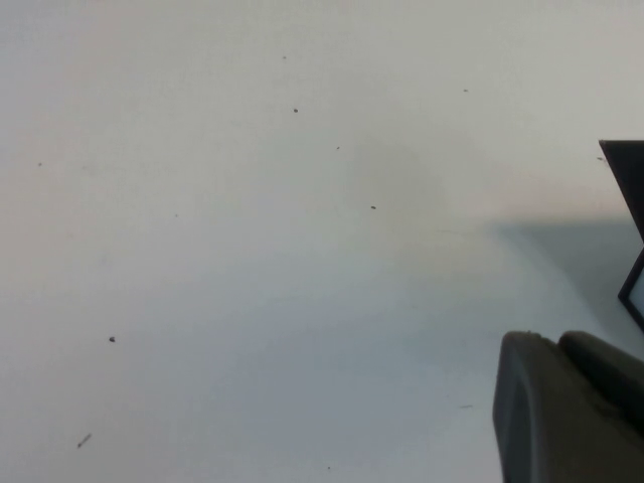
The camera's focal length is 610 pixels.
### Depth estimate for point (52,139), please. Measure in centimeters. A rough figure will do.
Around 43 cm.

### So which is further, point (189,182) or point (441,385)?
point (189,182)

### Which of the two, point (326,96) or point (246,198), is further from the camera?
Point (326,96) lies farther out.

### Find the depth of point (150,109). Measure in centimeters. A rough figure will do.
Looks like 46 cm.

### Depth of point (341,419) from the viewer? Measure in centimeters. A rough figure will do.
Looks like 28 cm.

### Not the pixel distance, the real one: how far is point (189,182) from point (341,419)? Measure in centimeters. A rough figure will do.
It's about 20 cm.

